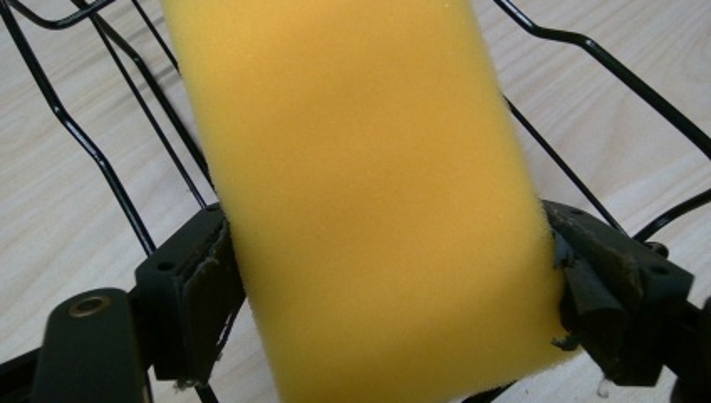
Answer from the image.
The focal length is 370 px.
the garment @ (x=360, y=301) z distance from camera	garment not visible
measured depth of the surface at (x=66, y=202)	17 cm
